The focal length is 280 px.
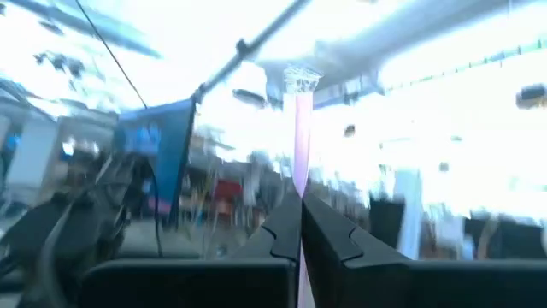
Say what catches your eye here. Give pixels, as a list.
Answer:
- pink translucent utensil [298, 128]

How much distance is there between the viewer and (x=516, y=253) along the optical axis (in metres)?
2.500

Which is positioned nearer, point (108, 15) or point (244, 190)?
point (108, 15)

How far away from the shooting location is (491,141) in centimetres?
349.1

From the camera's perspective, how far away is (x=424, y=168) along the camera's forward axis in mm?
4033

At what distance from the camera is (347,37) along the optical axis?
135.30 inches

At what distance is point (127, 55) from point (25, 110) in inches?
63.66

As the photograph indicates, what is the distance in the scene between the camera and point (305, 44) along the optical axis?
3.690m

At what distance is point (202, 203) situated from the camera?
4.913 meters

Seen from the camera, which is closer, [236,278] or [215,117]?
[236,278]

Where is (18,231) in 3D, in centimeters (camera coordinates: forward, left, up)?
(23.2, 21.4, -6.3)

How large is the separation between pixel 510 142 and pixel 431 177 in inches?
39.00

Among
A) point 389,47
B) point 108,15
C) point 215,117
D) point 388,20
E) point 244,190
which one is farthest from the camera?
point 244,190

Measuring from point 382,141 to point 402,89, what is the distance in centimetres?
85.3

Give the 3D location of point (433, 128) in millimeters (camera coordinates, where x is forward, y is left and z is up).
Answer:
(3987, -2297, 388)

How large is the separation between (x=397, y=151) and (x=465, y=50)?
163.5 centimetres

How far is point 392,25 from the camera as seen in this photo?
123.72 inches

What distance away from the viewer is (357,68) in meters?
3.949
